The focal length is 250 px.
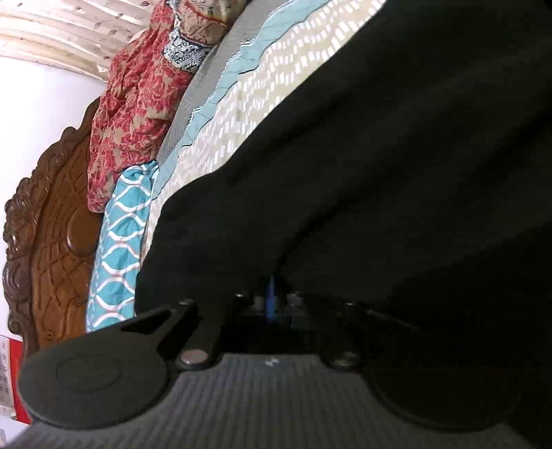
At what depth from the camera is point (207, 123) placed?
375mm

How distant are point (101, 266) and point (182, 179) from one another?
42.7cm

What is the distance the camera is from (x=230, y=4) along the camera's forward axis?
15.09 inches

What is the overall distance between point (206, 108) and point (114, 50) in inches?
46.51

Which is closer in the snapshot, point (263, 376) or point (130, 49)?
point (263, 376)

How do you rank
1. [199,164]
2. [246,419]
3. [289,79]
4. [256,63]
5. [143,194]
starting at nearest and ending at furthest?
[246,419]
[289,79]
[256,63]
[199,164]
[143,194]

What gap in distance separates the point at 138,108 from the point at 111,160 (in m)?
0.22

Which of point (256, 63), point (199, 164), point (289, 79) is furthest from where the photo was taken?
point (199, 164)

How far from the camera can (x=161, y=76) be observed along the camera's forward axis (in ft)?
1.75

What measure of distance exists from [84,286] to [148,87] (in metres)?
0.73

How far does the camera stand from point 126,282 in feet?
1.85

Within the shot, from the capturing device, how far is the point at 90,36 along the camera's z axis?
33.03 inches

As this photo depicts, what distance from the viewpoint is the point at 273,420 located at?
0.04 metres

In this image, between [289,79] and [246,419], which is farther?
[289,79]

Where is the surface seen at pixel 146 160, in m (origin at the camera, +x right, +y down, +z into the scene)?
(-0.384, -0.191, 0.726)

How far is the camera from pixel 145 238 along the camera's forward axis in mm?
601

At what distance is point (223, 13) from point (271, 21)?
22.8 cm

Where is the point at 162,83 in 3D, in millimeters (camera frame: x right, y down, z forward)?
(-271, -352, 545)

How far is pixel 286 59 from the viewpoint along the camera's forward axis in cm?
21.4

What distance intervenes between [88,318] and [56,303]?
305 mm

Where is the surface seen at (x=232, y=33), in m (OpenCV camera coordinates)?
(-0.073, -0.372, 0.406)

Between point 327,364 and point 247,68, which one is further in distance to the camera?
point 247,68

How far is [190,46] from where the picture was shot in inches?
18.15
